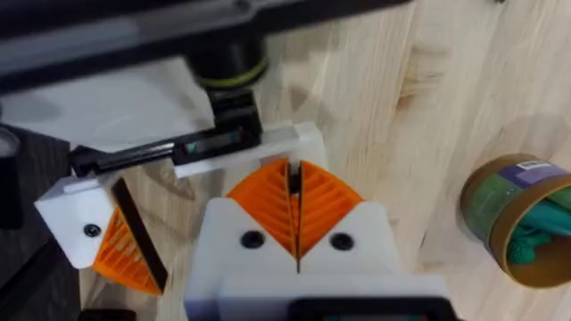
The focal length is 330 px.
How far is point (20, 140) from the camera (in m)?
1.21
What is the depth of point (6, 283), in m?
0.26
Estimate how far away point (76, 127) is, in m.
0.12
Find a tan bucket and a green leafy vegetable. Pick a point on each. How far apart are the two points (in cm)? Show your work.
Tan bucket: at (495, 209), depth ~ 36.8 cm
Green leafy vegetable: at (538, 234), depth ~ 38.1 cm
Gap in the image plane ~ 6.6 cm
Depth gap = 38.1 - 36.8 = 1.3 cm
Straight-line distance = sqrt(gap in the image plane**2 + depth gap**2) = sqrt(6.6**2 + 1.3**2) = 6.7 cm
